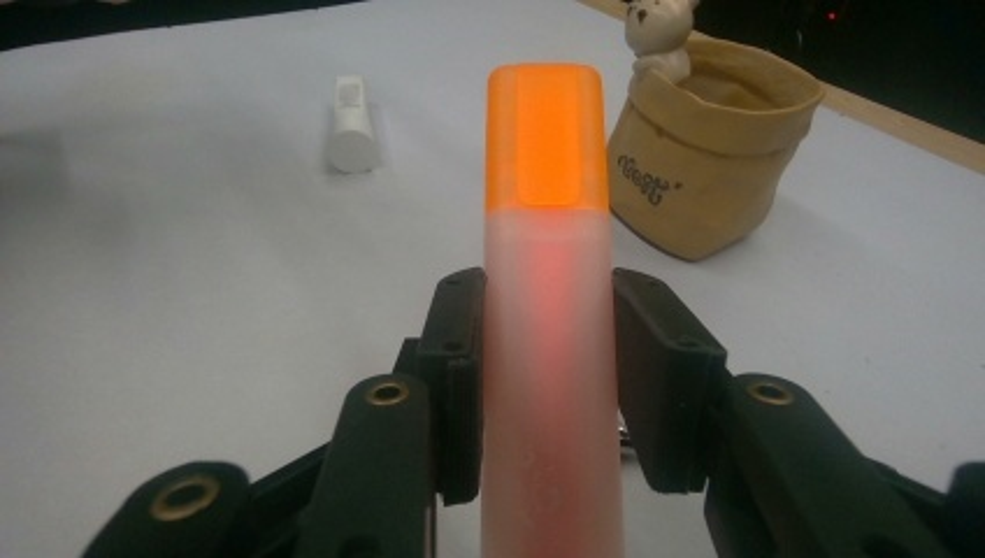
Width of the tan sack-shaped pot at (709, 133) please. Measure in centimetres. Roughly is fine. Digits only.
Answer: 7
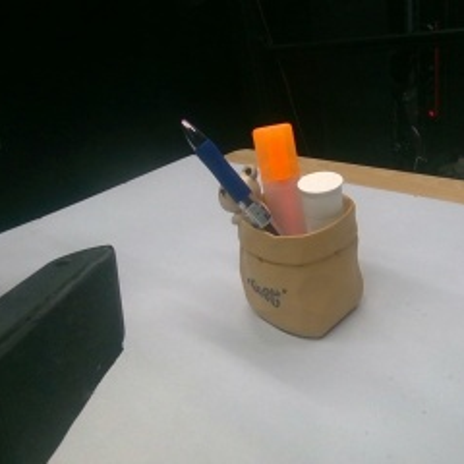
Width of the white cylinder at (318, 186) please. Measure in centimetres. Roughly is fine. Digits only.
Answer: 2
